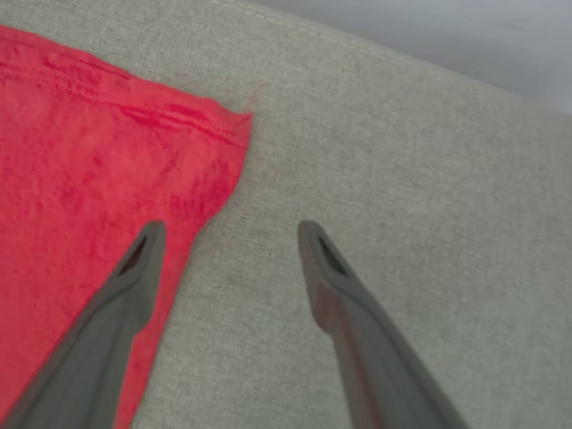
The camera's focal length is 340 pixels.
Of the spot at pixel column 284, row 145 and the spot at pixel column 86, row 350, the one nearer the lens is the spot at pixel column 86, row 350.
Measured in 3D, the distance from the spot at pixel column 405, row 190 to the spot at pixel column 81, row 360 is 6.7 inches.
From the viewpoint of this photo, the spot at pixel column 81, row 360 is 2.2 inches away.
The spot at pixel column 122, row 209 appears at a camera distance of 6.0 inches.
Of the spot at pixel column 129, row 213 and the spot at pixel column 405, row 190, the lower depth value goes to the spot at pixel column 129, row 213.
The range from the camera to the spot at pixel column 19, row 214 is 5.5 inches.
